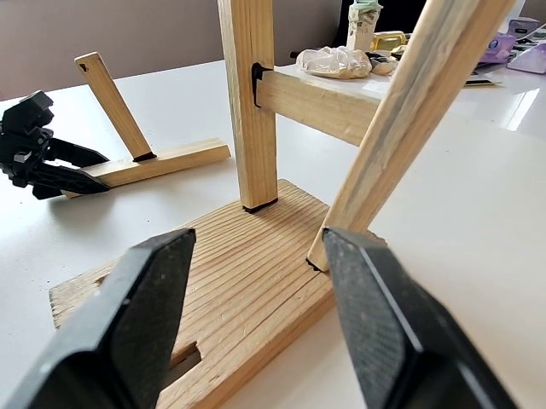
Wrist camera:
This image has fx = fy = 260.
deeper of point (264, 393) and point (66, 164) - Point (66, 164).
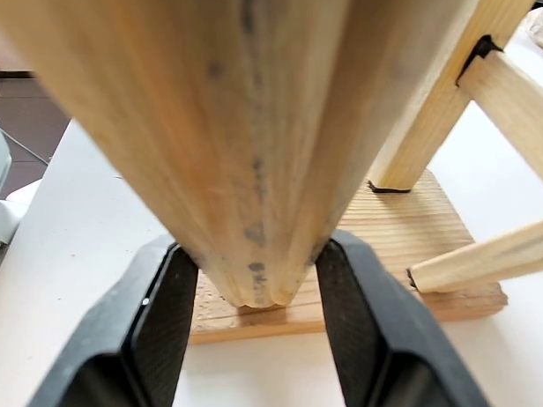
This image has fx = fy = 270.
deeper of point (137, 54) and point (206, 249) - Point (206, 249).
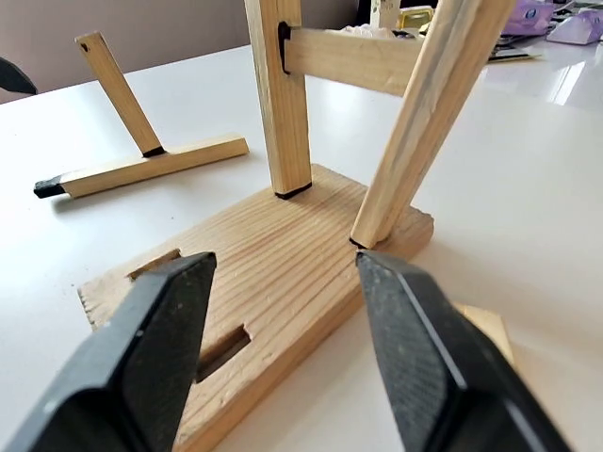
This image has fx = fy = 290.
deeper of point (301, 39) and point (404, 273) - Point (301, 39).
